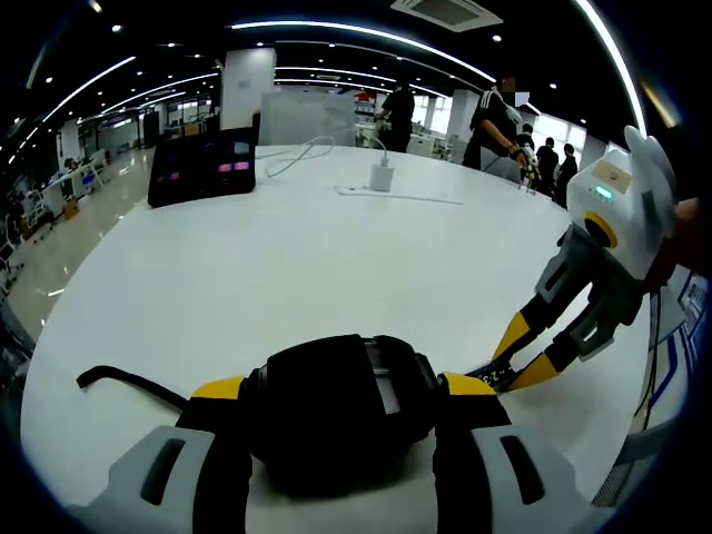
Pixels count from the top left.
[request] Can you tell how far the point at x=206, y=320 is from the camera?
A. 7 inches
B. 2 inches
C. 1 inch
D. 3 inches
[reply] A
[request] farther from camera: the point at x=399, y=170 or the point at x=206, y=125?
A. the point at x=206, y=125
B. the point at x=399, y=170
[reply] A
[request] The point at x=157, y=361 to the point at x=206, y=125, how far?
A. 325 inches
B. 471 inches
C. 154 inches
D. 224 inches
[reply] D
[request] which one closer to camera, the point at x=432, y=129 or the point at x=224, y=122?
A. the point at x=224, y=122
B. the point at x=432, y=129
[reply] A
